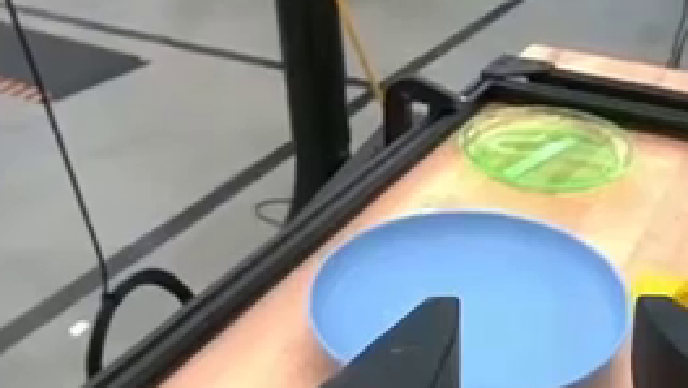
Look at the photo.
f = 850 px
Which is nearer in depth, pixel (631, 123) or pixel (381, 316)?
pixel (381, 316)
Looking at this photo, what's the depth of pixel (215, 134)? Give it in metres.
2.94
2 metres: is pixel (645, 19) farther than that from the camera?
Yes
Using depth, how far is pixel (631, 123) from pixel (215, 134)? Give it in metres.
2.27
Is pixel (504, 48) less than 9 metres out from the lens?
Yes
I'd like the distance from the camera to pixel (181, 6). Give it in metres.
4.20
Can you tell how far pixel (290, 308) is from the camera? Give it in metres.
0.56
